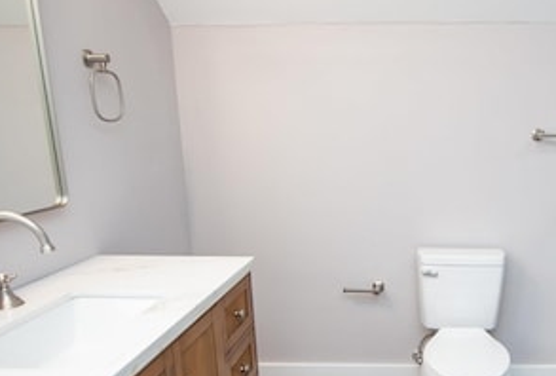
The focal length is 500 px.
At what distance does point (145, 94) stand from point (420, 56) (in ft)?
3.63

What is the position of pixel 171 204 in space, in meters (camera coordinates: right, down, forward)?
(-0.42, 0.08, 2.35)

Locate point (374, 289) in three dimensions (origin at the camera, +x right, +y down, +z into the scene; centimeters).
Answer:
(46, 48, 227)

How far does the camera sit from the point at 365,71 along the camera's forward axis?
2177 mm

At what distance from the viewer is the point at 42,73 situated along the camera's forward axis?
1682 millimetres

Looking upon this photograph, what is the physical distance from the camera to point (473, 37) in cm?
204

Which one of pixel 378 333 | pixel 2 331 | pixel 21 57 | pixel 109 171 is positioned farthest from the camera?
pixel 378 333

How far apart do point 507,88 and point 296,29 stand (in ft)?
3.03

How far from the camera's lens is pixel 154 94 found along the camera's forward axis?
2256 millimetres

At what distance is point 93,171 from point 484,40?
5.12ft

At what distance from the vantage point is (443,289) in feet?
6.64

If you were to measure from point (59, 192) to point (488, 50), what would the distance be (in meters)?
1.65

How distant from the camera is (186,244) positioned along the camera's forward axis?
2.48 m

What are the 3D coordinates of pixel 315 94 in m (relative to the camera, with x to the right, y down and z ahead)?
(0.19, -0.40, 2.25)

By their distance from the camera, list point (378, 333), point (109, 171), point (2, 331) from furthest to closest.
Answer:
point (378, 333) > point (109, 171) > point (2, 331)

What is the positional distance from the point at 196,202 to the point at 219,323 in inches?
41.7

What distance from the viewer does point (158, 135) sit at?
2.27 metres

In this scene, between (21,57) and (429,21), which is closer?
(21,57)

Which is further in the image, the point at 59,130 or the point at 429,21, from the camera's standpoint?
the point at 429,21

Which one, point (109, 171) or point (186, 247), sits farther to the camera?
point (186, 247)

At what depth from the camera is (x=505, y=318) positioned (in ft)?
7.04

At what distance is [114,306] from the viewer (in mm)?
1470

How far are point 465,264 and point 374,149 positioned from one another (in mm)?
650
